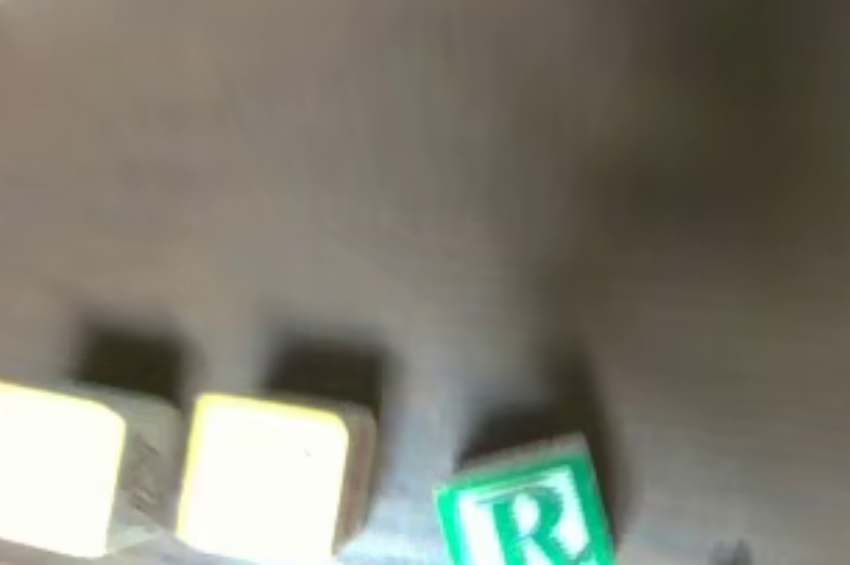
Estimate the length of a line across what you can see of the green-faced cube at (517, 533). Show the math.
True size ~ 3.0 cm
Edges: (449, 551), (603, 512)
Apparent size = sqrt((603 - 449)**2 + (551 - 512)**2) = 159 px
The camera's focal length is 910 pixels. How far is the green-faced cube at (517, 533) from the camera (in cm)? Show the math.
Distance = focal length * true size / apparent size = 910 * 3.0 / 159 = 17.2 cm
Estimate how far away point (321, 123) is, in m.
0.206
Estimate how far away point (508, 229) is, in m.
0.202
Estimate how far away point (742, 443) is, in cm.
19.5
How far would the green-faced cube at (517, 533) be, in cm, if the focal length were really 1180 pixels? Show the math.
Distance = focal length * true size / apparent size = 1180 * 3.0 / 159 = 22.3 cm
